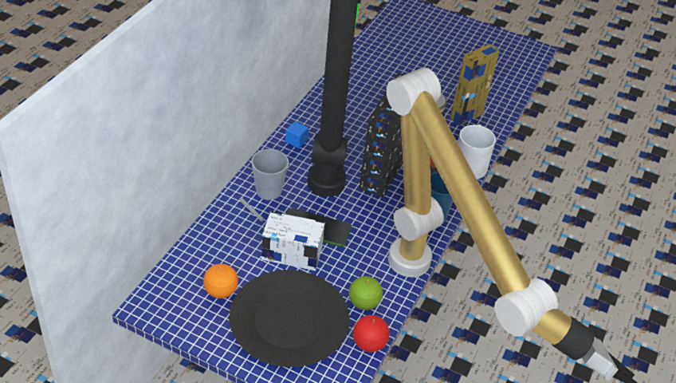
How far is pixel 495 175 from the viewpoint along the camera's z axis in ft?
10.57

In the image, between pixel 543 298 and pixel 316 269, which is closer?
pixel 543 298

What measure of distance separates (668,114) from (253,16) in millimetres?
2081

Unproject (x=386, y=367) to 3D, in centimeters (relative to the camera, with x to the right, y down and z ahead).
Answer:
(14.3, 52.0, 258.5)

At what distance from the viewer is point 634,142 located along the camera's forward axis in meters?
3.42

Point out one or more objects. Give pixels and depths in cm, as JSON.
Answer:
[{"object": "mug", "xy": [478, 141], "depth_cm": 208.8}, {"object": "box", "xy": [292, 240], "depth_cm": 177.8}]

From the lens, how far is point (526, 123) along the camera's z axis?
3.45 meters

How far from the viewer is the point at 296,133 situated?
2.07 m

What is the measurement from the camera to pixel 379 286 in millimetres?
1745

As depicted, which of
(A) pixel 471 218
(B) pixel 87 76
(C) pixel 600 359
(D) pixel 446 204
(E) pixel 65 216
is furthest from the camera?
(D) pixel 446 204

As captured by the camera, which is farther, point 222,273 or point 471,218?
point 222,273

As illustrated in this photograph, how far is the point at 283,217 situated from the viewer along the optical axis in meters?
1.82

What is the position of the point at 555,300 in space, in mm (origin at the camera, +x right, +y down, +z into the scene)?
(349, 175, 1404)

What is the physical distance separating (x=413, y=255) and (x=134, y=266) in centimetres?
71.9

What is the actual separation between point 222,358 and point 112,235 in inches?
18.54

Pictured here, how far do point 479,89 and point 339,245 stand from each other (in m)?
0.57

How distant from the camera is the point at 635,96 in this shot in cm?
363.8

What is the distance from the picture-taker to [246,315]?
1721mm
